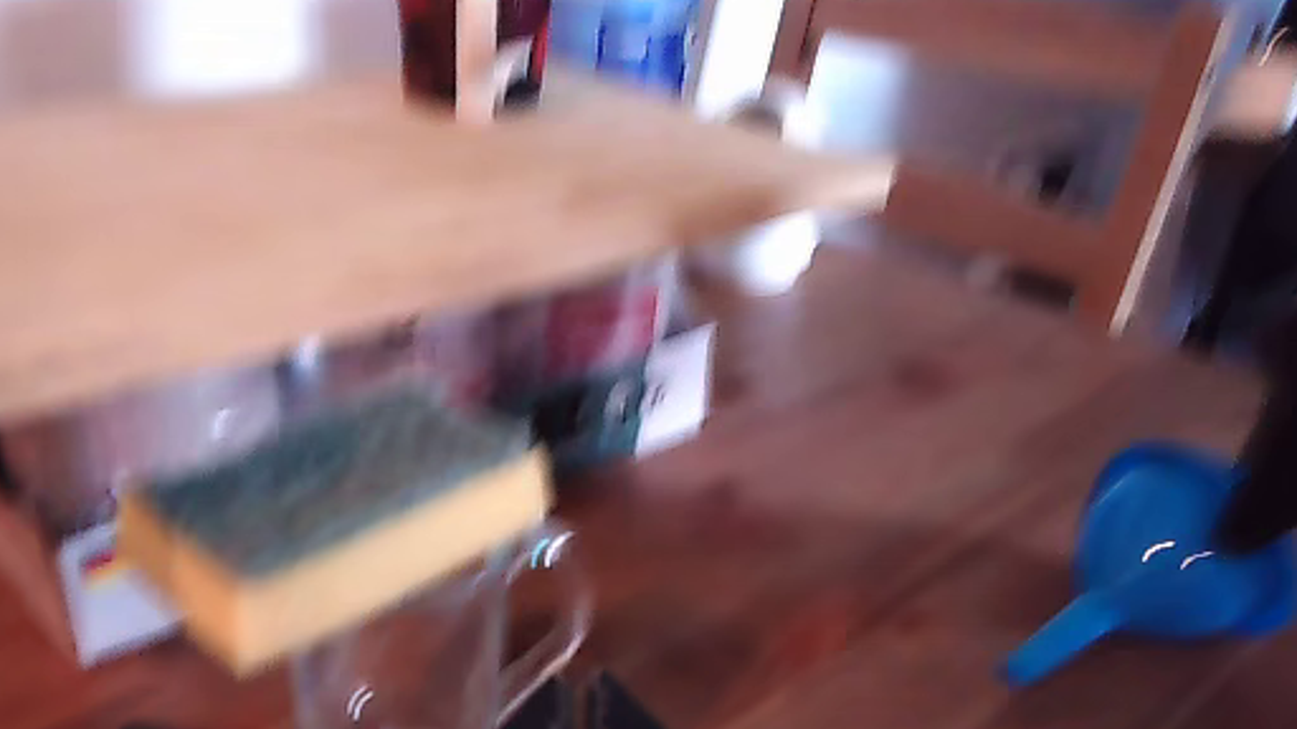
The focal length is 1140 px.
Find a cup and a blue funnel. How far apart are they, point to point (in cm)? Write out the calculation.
Cup: at (401, 694), depth ≈ 31.6 cm
Blue funnel: at (1148, 568), depth ≈ 40.0 cm
Difference across the image ≈ 25.0 cm
Depth difference = 40.0 − 31.6 = 8.4 cm
Distance = √(difference across the image² + depth difference²) = √(25.0² + 8.4²) = 26.4 cm
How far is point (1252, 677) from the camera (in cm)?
41.6
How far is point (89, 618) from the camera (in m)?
0.404
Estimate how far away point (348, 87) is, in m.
0.572
